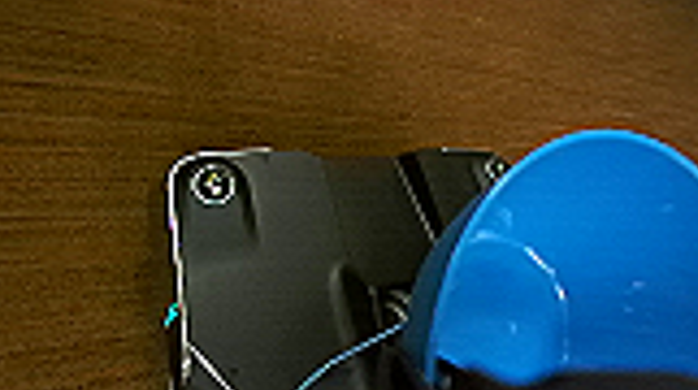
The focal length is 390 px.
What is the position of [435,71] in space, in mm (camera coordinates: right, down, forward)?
(235, -337, 1075)

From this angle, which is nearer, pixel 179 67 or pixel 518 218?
pixel 518 218

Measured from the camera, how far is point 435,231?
2.202 ft

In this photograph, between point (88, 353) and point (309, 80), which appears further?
point (309, 80)

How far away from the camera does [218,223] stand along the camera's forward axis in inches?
20.20

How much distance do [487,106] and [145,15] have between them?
0.880 metres

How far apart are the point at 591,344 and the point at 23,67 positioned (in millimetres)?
979

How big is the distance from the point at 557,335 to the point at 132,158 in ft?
2.519

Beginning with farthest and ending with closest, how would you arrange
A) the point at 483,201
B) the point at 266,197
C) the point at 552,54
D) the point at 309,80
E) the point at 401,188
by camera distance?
the point at 552,54
the point at 309,80
the point at 401,188
the point at 266,197
the point at 483,201

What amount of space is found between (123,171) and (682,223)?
31.54 inches

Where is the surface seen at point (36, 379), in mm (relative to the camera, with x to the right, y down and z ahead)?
(-494, 292, 613)

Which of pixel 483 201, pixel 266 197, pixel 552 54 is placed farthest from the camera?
pixel 552 54

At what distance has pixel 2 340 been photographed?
2.008 feet

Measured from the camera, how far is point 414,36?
3.523 feet

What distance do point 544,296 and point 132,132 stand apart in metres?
0.810

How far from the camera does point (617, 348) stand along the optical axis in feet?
0.597

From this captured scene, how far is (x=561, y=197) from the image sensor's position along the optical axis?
6.68 inches

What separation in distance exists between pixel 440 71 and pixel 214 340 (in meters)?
0.903

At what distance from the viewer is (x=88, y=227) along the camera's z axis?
2.285ft

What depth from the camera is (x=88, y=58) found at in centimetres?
79.2

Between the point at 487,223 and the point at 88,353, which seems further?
the point at 88,353

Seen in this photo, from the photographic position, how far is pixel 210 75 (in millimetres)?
865

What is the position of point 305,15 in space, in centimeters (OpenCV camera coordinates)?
(-10.8, -44.7, 97.5)
